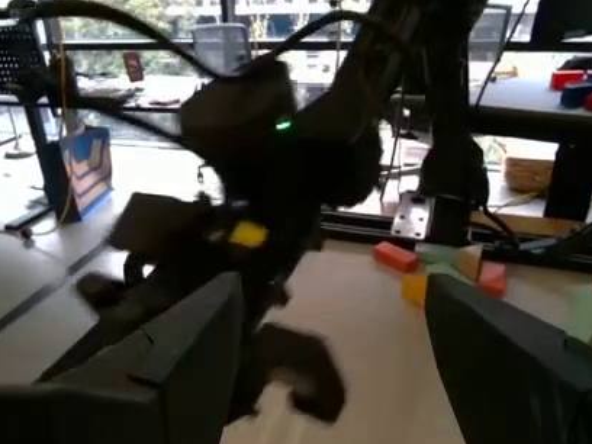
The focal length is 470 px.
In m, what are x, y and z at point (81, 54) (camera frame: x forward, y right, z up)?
(3.455, -1.618, 1.266)

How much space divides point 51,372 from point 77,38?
363.7cm

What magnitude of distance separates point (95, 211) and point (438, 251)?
2833 millimetres

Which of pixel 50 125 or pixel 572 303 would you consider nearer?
pixel 572 303

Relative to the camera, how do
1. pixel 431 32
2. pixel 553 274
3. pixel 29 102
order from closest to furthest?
pixel 431 32 → pixel 553 274 → pixel 29 102

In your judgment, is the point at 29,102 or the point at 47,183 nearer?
the point at 29,102

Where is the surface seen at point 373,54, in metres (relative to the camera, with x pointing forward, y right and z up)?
(0.370, 0.061, 0.132)

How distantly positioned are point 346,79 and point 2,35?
2.397 metres

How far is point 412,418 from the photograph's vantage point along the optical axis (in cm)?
43.9

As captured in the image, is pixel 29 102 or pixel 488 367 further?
pixel 29 102

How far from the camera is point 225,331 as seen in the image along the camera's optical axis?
3.44 inches

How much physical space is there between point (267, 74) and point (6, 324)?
7.164ft

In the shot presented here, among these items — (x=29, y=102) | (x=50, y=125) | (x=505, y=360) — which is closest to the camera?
(x=505, y=360)

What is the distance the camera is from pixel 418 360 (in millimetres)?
509

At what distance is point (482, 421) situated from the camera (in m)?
0.082

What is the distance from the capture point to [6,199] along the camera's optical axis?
126.67 inches

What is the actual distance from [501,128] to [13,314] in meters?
2.089

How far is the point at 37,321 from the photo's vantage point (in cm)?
201.0

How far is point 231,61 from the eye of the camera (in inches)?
116.51

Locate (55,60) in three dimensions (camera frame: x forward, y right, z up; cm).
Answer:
(218.7, -115.2, 77.6)

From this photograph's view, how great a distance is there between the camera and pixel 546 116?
878mm

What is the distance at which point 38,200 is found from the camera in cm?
318.0

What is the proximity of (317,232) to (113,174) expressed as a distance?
135.01 inches
